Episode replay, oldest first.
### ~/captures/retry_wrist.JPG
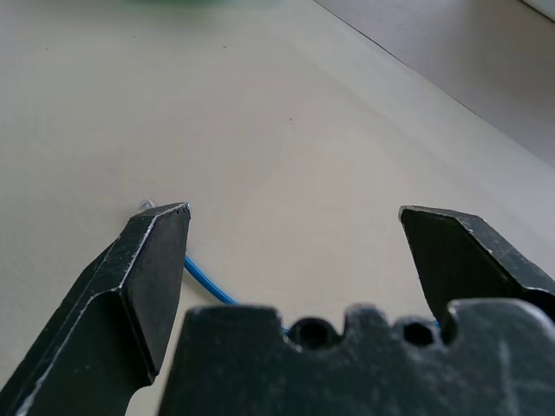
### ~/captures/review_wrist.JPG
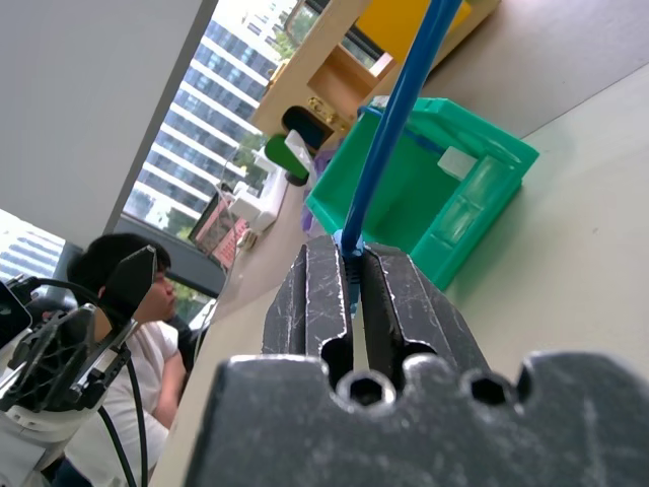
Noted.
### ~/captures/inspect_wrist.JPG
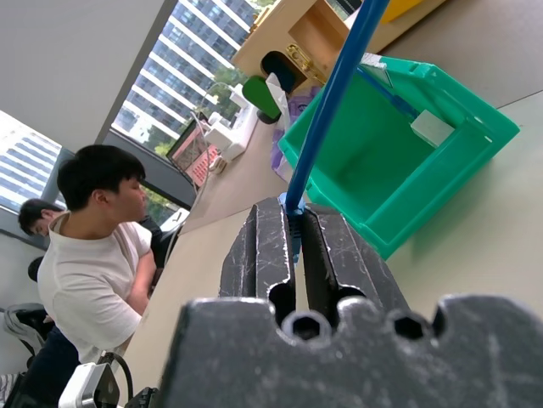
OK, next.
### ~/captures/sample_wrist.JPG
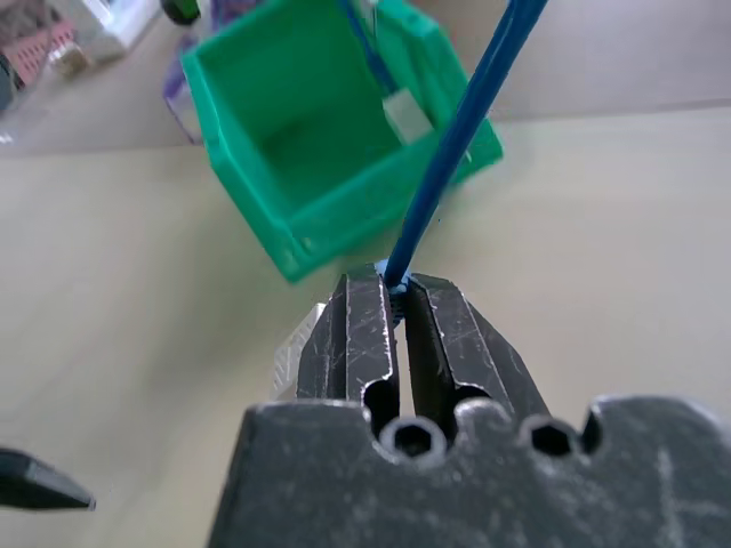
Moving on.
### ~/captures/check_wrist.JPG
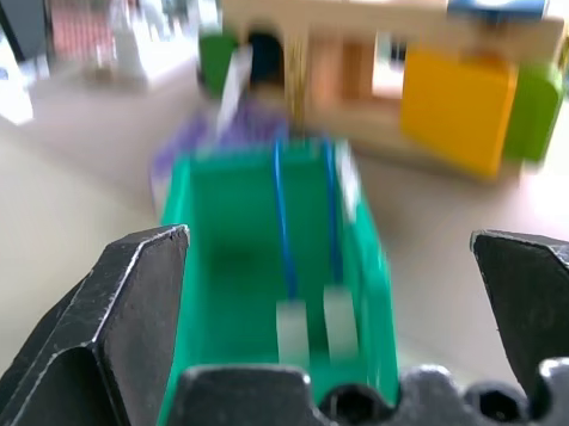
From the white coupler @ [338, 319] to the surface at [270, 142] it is 220 millimetres.
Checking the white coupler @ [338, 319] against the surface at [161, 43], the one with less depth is the white coupler @ [338, 319].
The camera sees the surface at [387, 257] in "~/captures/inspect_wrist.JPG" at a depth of 234 millimetres.
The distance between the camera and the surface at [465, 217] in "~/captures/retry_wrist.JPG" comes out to 77 millimetres.
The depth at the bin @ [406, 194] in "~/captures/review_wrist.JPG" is 364 millimetres.
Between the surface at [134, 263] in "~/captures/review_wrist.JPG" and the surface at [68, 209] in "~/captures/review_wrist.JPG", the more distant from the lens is the surface at [68, 209] in "~/captures/review_wrist.JPG".
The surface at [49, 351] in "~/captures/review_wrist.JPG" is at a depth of 250 millimetres.
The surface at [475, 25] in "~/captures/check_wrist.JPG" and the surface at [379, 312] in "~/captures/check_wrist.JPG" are 246 millimetres apart.
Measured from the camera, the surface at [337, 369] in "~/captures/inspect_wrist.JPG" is 39 millimetres away.
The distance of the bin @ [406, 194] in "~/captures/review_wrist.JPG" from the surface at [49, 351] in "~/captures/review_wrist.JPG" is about 295 millimetres.
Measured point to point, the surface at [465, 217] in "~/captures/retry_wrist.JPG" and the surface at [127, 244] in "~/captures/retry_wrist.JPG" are 73 millimetres apart.
